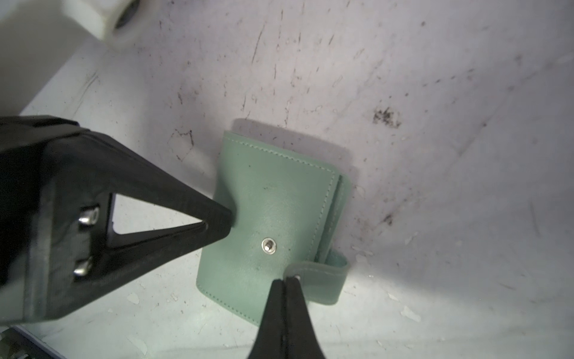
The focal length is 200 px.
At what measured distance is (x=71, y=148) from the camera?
0.240 ft

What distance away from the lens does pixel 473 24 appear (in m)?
0.086

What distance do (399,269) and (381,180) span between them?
45 millimetres

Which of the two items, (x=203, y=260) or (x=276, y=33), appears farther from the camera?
(x=203, y=260)

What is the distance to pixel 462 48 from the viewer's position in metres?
0.088

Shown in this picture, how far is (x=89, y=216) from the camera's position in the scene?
0.259ft

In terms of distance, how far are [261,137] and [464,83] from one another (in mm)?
102

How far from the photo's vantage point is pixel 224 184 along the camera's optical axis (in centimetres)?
12.5

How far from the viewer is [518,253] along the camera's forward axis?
0.294 feet

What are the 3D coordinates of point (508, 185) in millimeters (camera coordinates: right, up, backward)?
(98, -4, -88)

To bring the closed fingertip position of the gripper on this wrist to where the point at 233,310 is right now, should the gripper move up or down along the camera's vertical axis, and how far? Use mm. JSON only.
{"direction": "down", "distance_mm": 32}

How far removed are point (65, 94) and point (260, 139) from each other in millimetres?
213

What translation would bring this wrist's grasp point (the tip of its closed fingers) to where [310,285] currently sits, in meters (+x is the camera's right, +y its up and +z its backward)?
(0.013, 0.000, -0.004)

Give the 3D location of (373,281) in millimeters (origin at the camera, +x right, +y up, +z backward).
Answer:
(51, -55, -113)

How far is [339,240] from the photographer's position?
11.7 centimetres

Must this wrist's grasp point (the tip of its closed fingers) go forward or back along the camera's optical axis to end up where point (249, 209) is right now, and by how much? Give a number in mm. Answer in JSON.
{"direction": "forward", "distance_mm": 25}

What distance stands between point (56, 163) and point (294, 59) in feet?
0.364

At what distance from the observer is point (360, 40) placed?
3.97 inches

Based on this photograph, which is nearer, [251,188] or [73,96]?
[251,188]

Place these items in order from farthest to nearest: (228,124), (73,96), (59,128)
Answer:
(73,96) > (228,124) > (59,128)

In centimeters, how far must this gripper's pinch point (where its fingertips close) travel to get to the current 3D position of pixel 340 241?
4.2

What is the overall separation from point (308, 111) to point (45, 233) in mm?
120

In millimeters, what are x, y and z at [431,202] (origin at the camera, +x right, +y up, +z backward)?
(73, -12, -99)

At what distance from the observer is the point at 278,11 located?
4.45 inches

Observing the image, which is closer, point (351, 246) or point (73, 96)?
point (351, 246)

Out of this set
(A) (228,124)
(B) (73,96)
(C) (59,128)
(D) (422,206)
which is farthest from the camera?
(B) (73,96)

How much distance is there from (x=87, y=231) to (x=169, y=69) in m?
0.113
